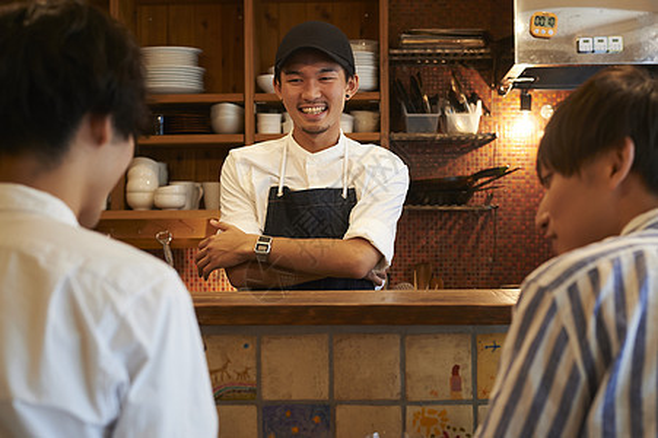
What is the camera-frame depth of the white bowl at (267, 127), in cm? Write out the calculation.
Edges: (256, 128), (281, 128)
Real size across the view ≈ 11.7 cm
Size in pixels = 281 − 256 = 25 px
Focal length ≈ 670 px
Distance from the camera = focal length × real size / size in pixels = 670 × 11.7 / 25 = 313.6 cm
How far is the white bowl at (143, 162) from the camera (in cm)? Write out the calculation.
Edges: (129, 164), (158, 164)
Real size across the view ≈ 13.6 cm
Size in pixels = 158 − 129 = 29 px
Distance from the camera = focal length × real size / size in pixels = 670 × 13.6 / 29 = 314.2 cm
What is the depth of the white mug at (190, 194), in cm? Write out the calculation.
Edges: (169, 184), (200, 184)
Real size across the view ≈ 14.8 cm
Size in pixels = 200 − 169 = 31 px
Distance from the camera = focal length × real size / size in pixels = 670 × 14.8 / 31 = 319.9 cm
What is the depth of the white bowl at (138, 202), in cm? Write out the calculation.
Edges: (126, 201), (153, 200)
Real size across the view ≈ 13.0 cm
Size in pixels = √((153 − 126)² + (201 − 200)²) = 27 px
Distance from the camera = focal length × real size / size in pixels = 670 × 13.0 / 27 = 322.6 cm
